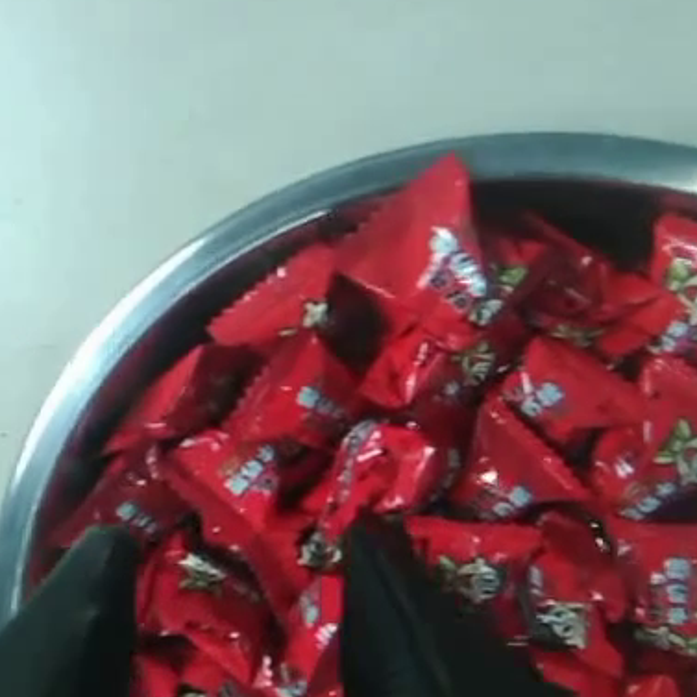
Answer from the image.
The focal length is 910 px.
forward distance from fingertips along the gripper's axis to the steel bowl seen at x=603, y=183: 66 mm.
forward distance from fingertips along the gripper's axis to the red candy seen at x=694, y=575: 64 mm.
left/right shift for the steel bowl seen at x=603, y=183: Right by 67 mm.
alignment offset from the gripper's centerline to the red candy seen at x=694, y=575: Right by 97 mm, down by 42 mm.
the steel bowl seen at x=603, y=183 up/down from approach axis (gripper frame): Up by 41 mm.
